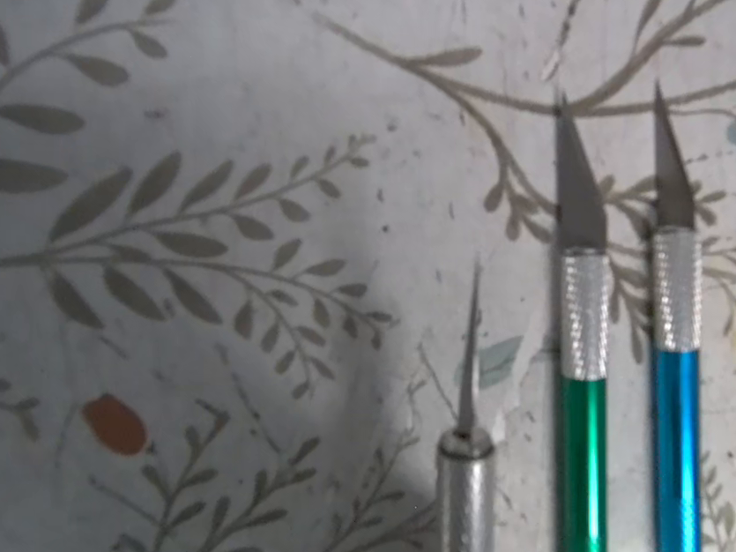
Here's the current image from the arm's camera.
Q1. Based on this photo, what's the distance between the carving knife at (464,497) and the surface at (432,521), in centimetres?
A1. 2.7

Q2. the camera and the carving knife at (464,497) less than 20 cm apart? Yes or no?
A2. Yes.

Q3. Compute the norm of the vector from the surface at (53,295) to the surface at (42,313). Use centimetres.
A3. 0.3

Q4. What depth does the camera see the surface at (157,371) at, in centimetres?
A4. 9.1

Q5. Let me check the distance from the surface at (181,486) to the surface at (405,426). Use centimetres.
A5. 3.5

